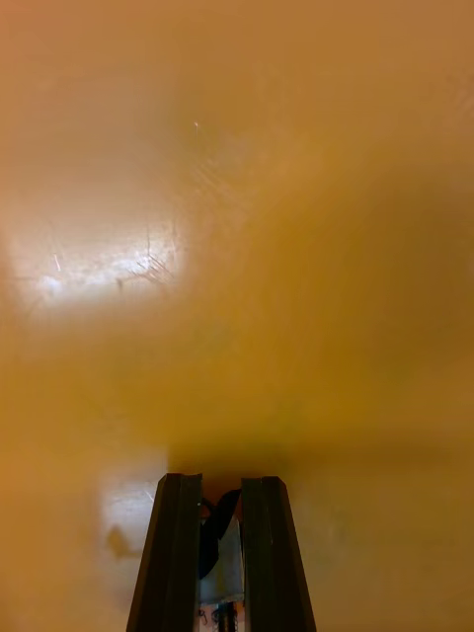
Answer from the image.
What distance separates the spot at pixel (66, 346) from the camera? Reply in plain English.

The spot at pixel (66, 346) lies at roughly 3.9 inches from the camera.

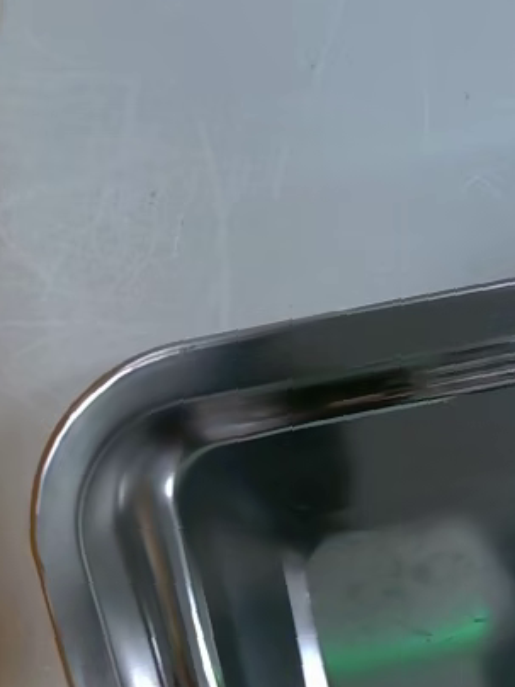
What distance separates the spot at pixel (14, 60) from the camera? Reply in plain English.

The spot at pixel (14, 60) lies at roughly 6.1 inches from the camera.

